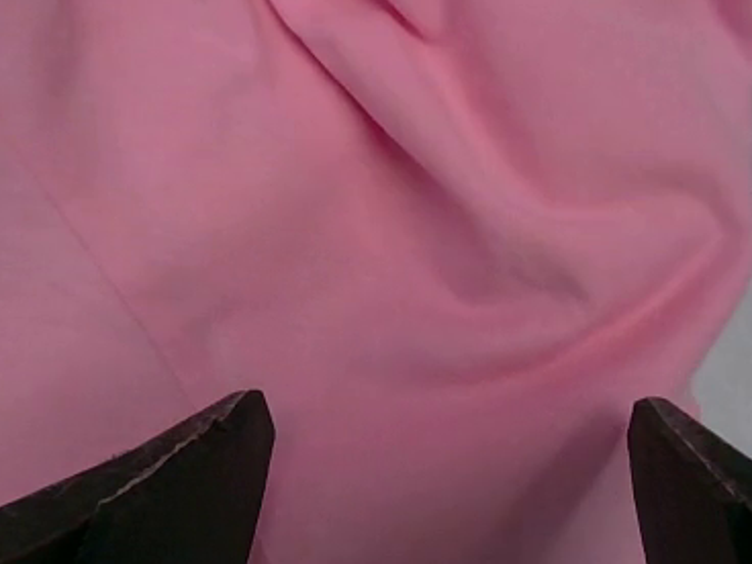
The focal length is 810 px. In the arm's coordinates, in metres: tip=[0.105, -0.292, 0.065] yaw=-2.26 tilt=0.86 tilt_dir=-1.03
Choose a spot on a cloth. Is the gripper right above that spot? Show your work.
Cloth: at (356, 121)
Where the gripper would land: (411, 391)
Error right in the image ≈ -0.009 m
Error up in the image ≈ 0.058 m
Image right, in the arm's axes = (cos(yaw), sin(yaw)) = (cos(-2.26), sin(-2.26)) = (-0.636, -0.772)
Image up, in the arm's axes = (-sin(yaw), cos(yaw)) = (0.772, -0.636)
Move = error right · image right + error up · image up = -0.009 · (-0.636, -0.772) + 0.058 · (0.772, -0.636) = (0.051, -0.030) m
Target = tip + move = (0.105, -0.292) + (0.051, -0.030) = (0.156, -0.322) m
Distance to move = √(0.051² + (-0.030)²) = 0.059 m
Lined up (within 0.02 m)? 0.059 ≥ 0.02, so no
